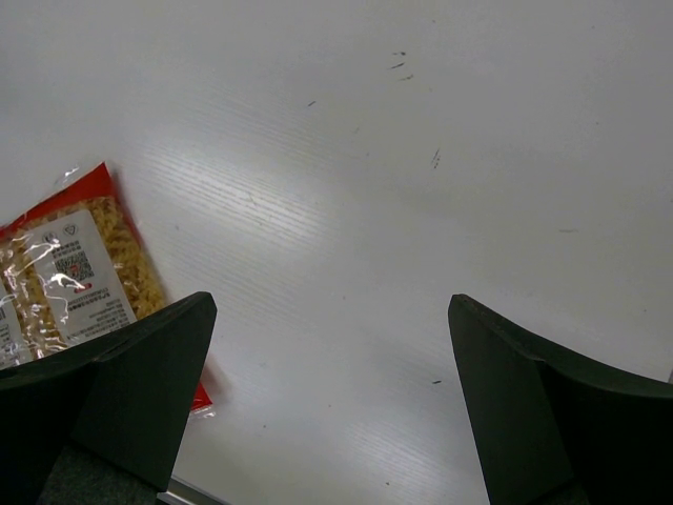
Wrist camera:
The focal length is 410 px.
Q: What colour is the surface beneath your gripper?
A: The surface is a greyish white.
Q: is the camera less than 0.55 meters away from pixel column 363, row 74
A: Yes
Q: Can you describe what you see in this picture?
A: A clear plastic package with red edges, a pale label and small yellowish pieces inside lies at the left on a scuffed pale surface, partly hidden by one of my two dark gripper fingers.
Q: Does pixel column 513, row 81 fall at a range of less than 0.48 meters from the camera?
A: Yes
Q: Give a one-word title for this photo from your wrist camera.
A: Pasta
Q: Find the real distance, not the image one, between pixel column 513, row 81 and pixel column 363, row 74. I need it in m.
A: Estimated: 0.126 meters.
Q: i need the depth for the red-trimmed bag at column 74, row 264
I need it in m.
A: About 0.324 meters.
